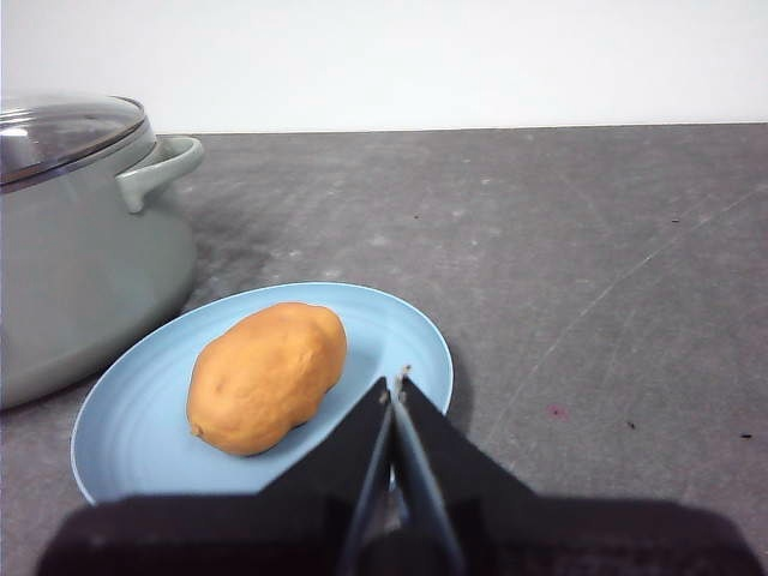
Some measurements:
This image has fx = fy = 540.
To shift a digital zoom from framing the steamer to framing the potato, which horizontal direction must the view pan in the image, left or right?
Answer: Right.
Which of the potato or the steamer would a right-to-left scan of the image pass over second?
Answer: The steamer.
